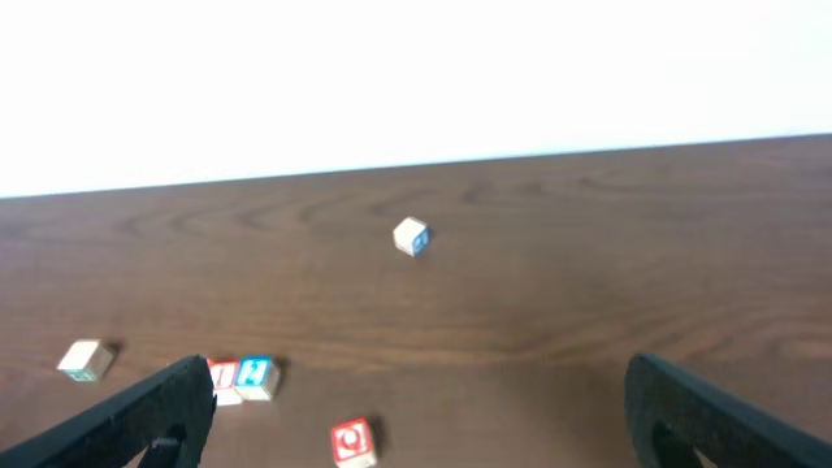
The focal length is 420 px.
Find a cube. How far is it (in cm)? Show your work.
Position in the image: (85, 363)
Opposite edges: (69, 348), (105, 372)
Apparent size = sqrt((105 - 69)**2 + (372 - 348)**2) = 43 px
True size ~ 4.4 cm
Distance from the camera = focal length * true size / apparent size = 420 * 4.4 / 43 = 43.0 cm
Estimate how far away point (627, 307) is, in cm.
44.7
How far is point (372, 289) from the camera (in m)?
0.507
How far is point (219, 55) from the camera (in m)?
0.580
